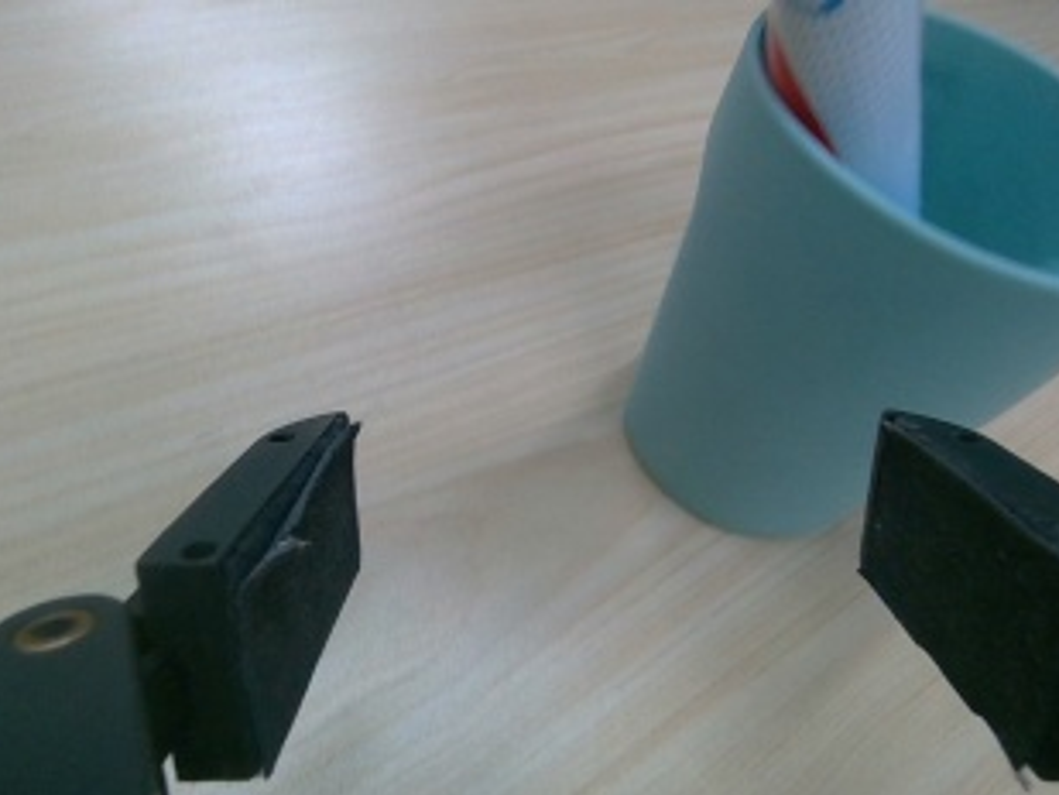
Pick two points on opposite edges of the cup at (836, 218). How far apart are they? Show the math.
True size ~ 7.7 cm
Edges: (732, 72), (983, 423)
Size in pixels = sqrt((983 - 732)**2 + (423 - 72)**2) = 432 px
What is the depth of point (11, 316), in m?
0.18
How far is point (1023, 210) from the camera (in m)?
0.17
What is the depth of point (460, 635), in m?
0.16
